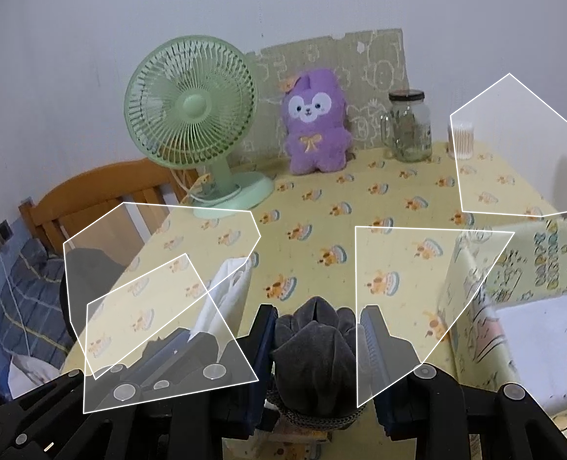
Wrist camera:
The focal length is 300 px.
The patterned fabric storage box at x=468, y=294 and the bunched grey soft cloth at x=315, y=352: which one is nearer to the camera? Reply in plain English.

Of the bunched grey soft cloth at x=315, y=352 and the patterned fabric storage box at x=468, y=294, the one nearer the lens is the bunched grey soft cloth.

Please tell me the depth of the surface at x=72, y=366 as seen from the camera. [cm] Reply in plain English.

From the viewpoint of this photo, the surface at x=72, y=366 is 30.1 cm away.

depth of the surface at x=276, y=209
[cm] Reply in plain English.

From the look of it, the surface at x=276, y=209 is 51.4 cm from the camera.

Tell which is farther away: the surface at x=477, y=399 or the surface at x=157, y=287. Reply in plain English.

Between the surface at x=477, y=399 and the surface at x=157, y=287, the one lying at greater depth is the surface at x=157, y=287.

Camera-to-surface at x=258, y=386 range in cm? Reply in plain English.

In this image, the depth of the surface at x=258, y=386 is roughly 8.0 cm.

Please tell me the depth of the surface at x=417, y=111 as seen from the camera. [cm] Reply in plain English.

The camera's distance to the surface at x=417, y=111 comes out to 50.0 cm.

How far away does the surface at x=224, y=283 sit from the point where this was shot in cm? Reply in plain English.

From the lens, the surface at x=224, y=283 is about 17.3 cm away.

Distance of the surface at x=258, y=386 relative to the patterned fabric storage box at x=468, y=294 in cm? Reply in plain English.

The Euclidean distance from the patterned fabric storage box at x=468, y=294 to the surface at x=258, y=386 measures 14.7 cm.

